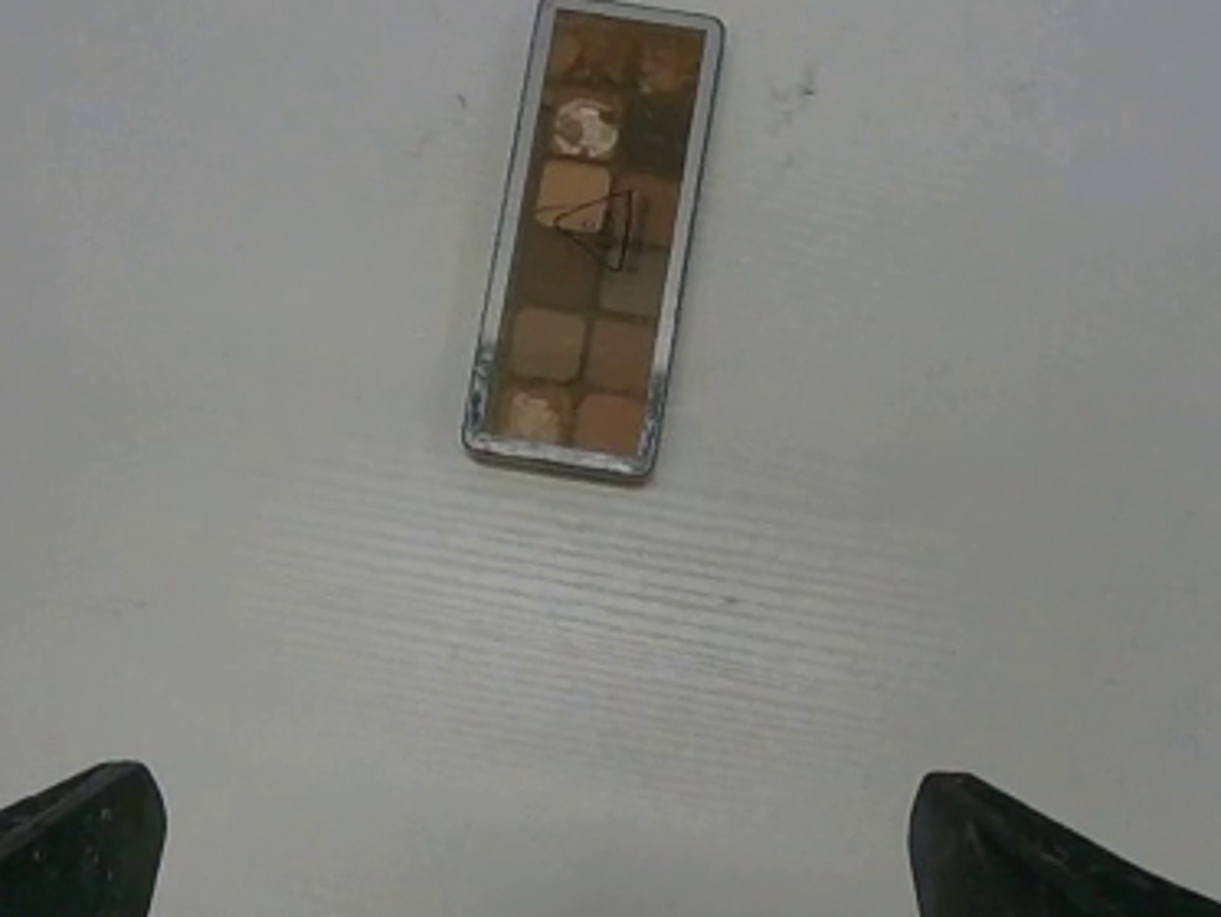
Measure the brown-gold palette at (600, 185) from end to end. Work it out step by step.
Actual span ≈ 12.9 cm
Opposite edges: (556, 470), (629, 8)
Apparent span = sqrt((629 - 556)^2 + (470 - 8)^2) = 468 px
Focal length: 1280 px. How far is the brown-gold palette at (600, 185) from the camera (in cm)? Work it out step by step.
Distance from the camera = focal length * actual span / apparent span = 1280 * 12.9 / 468 = 35.3 cm
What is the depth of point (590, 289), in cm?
34.0
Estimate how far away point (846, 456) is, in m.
0.342
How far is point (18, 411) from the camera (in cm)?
34.7
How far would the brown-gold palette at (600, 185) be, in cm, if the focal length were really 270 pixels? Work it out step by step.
Distance from the camera = focal length * actual span / apparent span = 270 * 12.9 / 468 = 7.4 cm
